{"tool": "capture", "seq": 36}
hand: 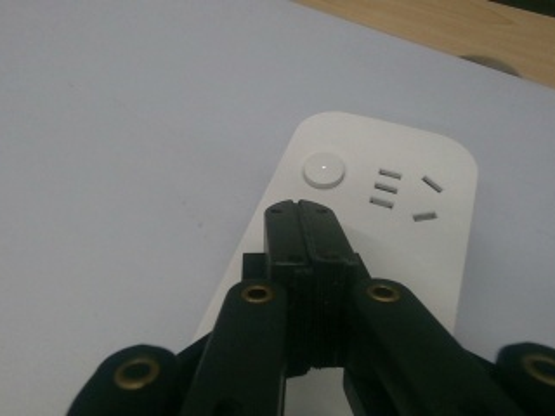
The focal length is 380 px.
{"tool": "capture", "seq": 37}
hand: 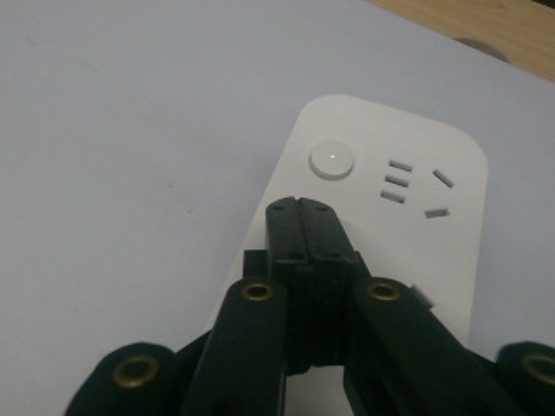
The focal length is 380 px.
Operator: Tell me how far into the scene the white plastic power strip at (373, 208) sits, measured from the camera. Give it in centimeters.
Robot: about 12.4 cm
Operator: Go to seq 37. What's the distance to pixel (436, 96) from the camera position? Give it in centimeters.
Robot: about 19.6 cm
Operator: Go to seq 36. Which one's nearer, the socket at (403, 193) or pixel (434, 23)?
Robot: the socket at (403, 193)
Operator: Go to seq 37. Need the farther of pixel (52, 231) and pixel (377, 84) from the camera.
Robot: pixel (377, 84)
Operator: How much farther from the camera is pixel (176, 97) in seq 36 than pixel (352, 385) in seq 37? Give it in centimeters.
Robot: 14.1 cm
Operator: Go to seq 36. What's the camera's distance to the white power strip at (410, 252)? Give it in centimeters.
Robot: about 12.3 cm
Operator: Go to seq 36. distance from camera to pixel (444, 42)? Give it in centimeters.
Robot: about 25.8 cm
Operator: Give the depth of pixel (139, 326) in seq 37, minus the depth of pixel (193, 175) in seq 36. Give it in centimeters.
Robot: -5.2 cm
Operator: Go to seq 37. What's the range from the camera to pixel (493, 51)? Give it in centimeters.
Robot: about 24.0 cm
